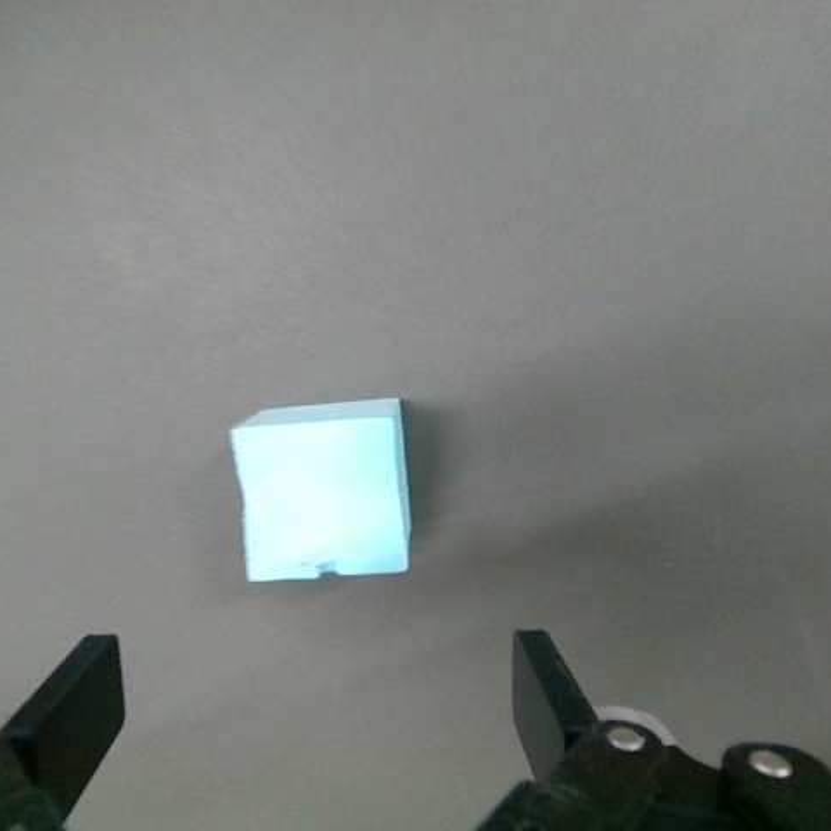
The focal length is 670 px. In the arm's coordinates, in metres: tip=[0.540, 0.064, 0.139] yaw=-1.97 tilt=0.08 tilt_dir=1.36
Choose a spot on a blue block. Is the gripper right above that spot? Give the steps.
Blue block: at (324, 466)
Spot straight below the gripper: (351, 570)
Error right in the picture ≈ -0.010 m
Error up in the picture ≈ 0.038 m
Picture right, in the arm's axes = (cos(yaw), sin(yaw)) = (cos(-1.97), sin(-1.97)) = (-0.389, -0.921)
Picture up, in the arm's axes = (-sin(yaw), cos(yaw)) = (0.921, -0.389)
Move = error right · picture right + error up · picture up = -0.010 · (-0.389, -0.921) + 0.038 · (0.921, -0.389) = (0.039, -0.006) m
New position = tip + move = (0.540, 0.064) + (0.039, -0.006) = (0.579, 0.058) m
Length of the move = √(0.039² + (-0.006)²) = 0.039 m
Lined up (within 0.02 m)? 0.039 ≥ 0.02, so no
